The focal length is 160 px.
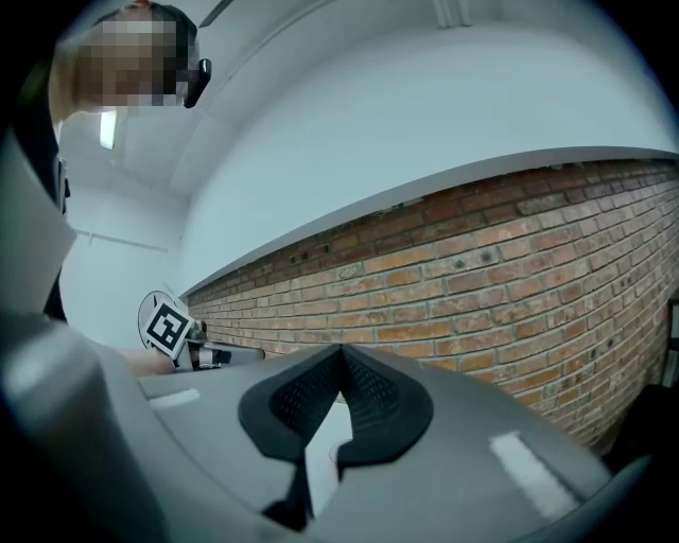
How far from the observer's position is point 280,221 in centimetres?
59.1

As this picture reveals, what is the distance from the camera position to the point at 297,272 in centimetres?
71.3

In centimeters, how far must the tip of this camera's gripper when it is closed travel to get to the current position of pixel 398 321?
43.0

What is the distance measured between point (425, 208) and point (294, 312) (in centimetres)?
66.6

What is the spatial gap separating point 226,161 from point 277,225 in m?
1.235

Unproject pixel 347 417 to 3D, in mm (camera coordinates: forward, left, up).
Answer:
(431, -23, -504)

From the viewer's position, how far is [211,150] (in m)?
1.378

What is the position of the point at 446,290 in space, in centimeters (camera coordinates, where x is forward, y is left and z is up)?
(42.0, -30.9, -6.1)

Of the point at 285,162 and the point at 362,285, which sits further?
the point at 285,162

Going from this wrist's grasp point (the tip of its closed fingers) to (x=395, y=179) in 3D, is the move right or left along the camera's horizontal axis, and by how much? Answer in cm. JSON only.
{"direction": "right", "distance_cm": 15.5}

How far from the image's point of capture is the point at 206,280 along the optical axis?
3.484 feet

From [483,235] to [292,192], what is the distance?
676 millimetres

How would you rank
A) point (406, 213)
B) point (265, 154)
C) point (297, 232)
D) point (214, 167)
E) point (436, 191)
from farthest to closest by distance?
point (214, 167) → point (265, 154) → point (297, 232) → point (406, 213) → point (436, 191)

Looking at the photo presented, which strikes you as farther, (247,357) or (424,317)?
(424,317)

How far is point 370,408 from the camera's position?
7.3 centimetres

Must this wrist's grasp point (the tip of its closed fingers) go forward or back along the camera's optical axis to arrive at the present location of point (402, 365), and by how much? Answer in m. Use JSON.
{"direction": "back", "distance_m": 0.030}

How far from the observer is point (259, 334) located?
0.807m

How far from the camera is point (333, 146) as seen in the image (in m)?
0.506

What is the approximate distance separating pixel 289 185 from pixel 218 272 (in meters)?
0.766

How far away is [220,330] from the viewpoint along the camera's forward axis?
42.97 inches

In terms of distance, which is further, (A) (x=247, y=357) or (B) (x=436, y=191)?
(B) (x=436, y=191)

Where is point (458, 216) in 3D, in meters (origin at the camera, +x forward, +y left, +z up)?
(0.420, -0.368, 0.164)

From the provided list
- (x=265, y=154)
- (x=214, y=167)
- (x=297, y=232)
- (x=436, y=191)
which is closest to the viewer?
(x=436, y=191)

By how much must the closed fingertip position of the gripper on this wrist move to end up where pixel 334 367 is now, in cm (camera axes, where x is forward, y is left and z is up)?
(-1.1, -0.3, -1.1)

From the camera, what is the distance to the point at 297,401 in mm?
64

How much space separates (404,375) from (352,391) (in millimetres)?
45

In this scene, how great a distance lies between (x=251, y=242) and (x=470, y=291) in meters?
0.854
